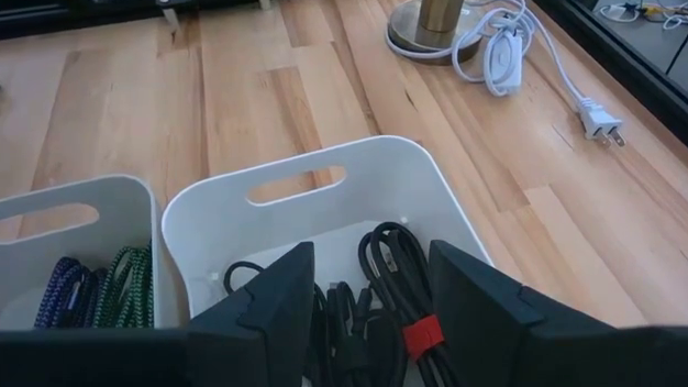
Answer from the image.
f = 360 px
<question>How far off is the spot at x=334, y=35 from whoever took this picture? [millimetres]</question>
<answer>about 386 mm</answer>
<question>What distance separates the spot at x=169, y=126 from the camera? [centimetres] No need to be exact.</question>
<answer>about 31 cm</answer>
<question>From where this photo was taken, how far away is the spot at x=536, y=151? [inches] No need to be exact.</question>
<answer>about 12 in</answer>
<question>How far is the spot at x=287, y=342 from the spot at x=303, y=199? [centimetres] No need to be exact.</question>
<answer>about 15 cm</answer>
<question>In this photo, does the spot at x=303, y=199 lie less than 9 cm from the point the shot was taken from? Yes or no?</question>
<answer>no</answer>
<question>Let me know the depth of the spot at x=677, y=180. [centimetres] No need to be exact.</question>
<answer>about 28 cm</answer>
